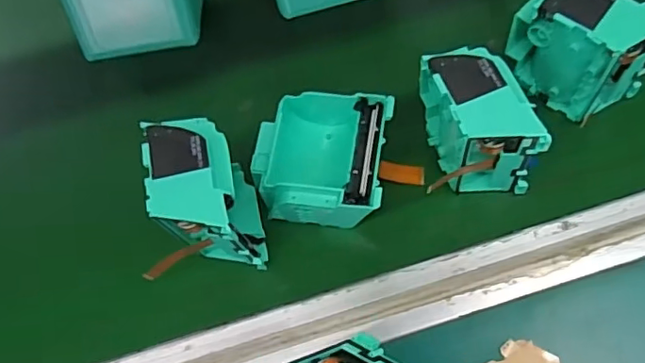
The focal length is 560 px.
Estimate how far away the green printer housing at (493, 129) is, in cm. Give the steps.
Endpoints: (483, 48), (483, 192)
Actual size: about 8.5 cm
Size in pixels = 192 - 48 = 144 px
Depth = focal length * actual size / size in pixels = 560 * 8.5 / 144 = 33.1 cm
